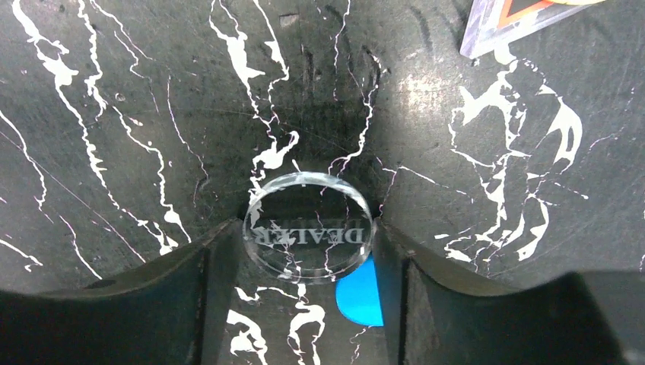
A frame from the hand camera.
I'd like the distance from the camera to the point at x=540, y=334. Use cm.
Around 4.2 cm.

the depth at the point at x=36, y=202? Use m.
Roughly 0.146 m.

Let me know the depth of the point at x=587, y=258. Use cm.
Estimated at 16.2 cm.

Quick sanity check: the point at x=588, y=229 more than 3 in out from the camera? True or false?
true

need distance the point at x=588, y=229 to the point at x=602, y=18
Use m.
About 0.094 m, straight-line.

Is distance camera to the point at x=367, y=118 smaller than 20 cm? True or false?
true

